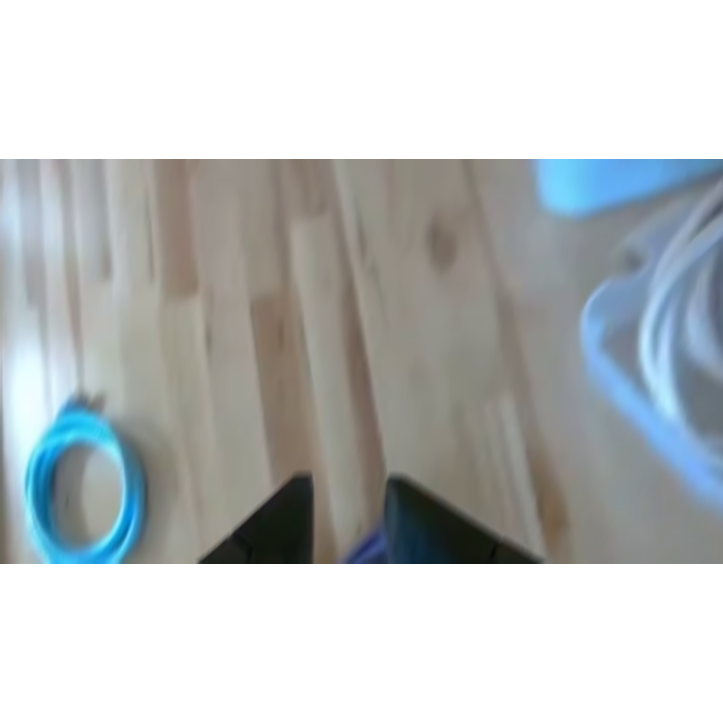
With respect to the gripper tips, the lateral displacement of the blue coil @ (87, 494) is 0.208 m left.
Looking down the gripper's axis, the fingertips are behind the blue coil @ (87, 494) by 0.291 m.
